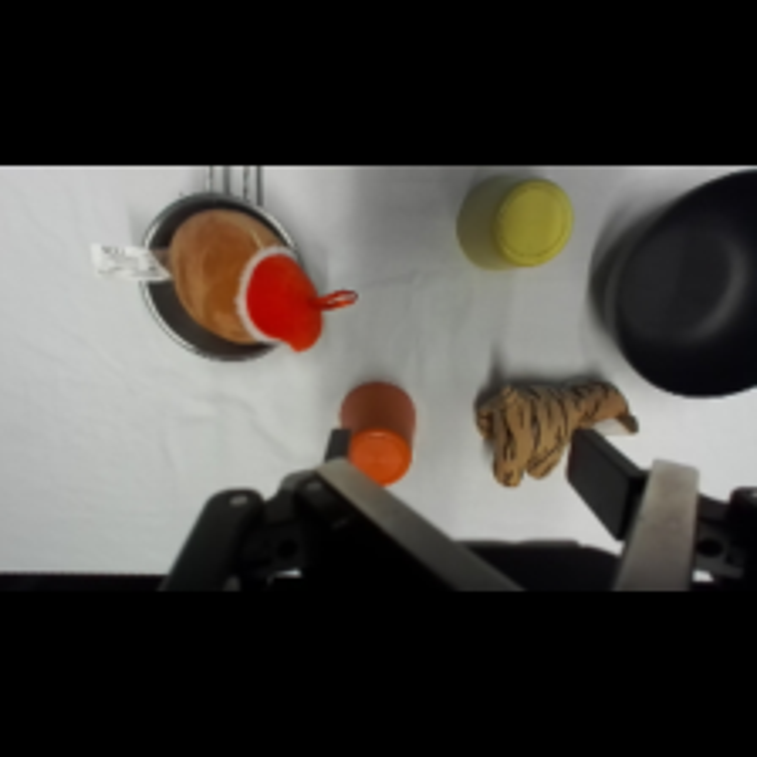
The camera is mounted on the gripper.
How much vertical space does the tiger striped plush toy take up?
Roughly 6.3 centimeters.
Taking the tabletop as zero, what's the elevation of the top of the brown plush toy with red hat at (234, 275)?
Roughly 8.8 centimeters.
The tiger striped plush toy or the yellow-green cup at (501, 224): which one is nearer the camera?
The yellow-green cup.
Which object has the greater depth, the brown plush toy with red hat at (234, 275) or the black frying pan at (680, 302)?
The black frying pan.
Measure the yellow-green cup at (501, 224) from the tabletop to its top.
Roughly 9.5 centimeters.
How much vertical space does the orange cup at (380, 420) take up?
Roughly 8.5 centimeters.
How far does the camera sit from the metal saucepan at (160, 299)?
Roughly 33.9 centimeters.
